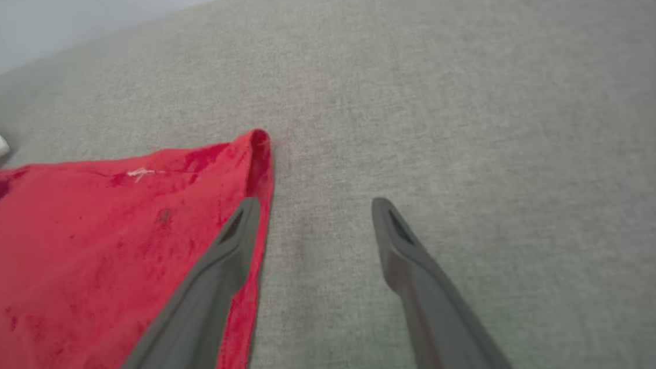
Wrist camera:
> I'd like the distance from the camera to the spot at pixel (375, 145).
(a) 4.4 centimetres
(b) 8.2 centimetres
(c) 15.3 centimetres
(c) 15.3 centimetres
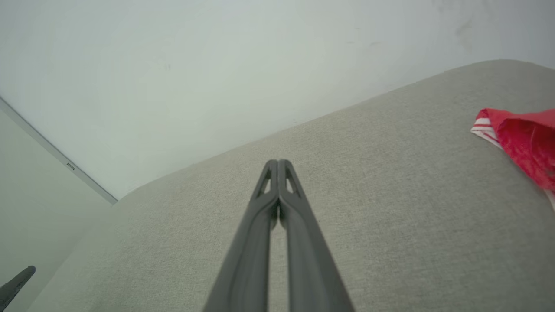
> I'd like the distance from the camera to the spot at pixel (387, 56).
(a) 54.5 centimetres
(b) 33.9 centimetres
(a) 54.5 centimetres
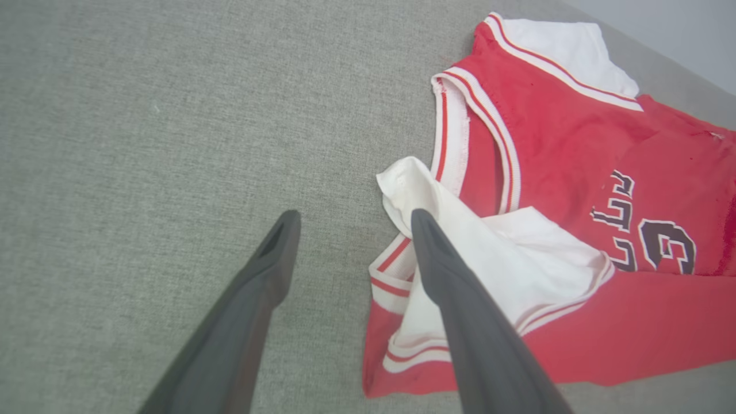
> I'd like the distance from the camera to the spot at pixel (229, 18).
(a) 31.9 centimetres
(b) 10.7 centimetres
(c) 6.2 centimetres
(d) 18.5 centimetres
(d) 18.5 centimetres
